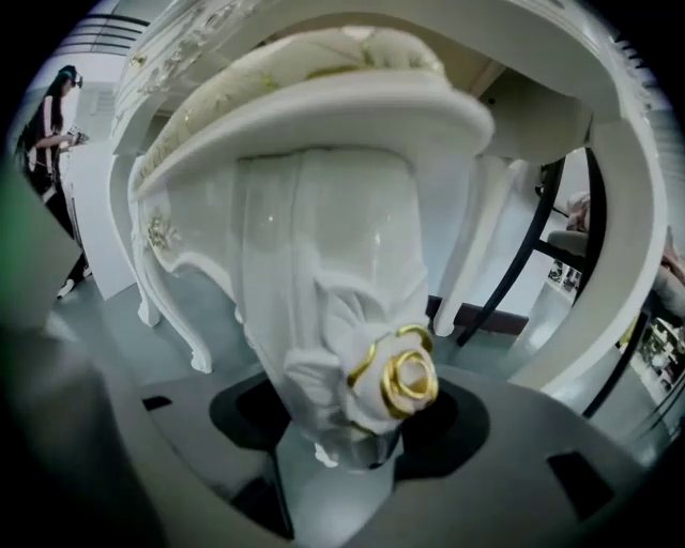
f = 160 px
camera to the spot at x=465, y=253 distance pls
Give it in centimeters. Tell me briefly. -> The z-distance from the camera to the spot at x=465, y=253 is 38.9 centimeters.
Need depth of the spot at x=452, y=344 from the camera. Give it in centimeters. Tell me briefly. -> In this image, the depth of the spot at x=452, y=344 is roughly 47.2 centimeters.
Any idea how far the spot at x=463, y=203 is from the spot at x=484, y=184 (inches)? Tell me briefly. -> The distance of the spot at x=463, y=203 from the spot at x=484, y=184 is about 3.3 inches.
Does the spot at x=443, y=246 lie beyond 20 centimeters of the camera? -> Yep.
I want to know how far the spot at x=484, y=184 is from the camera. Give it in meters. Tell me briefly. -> In camera coordinates, the spot at x=484, y=184 has a depth of 0.280 meters.
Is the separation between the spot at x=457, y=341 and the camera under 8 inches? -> Nope.
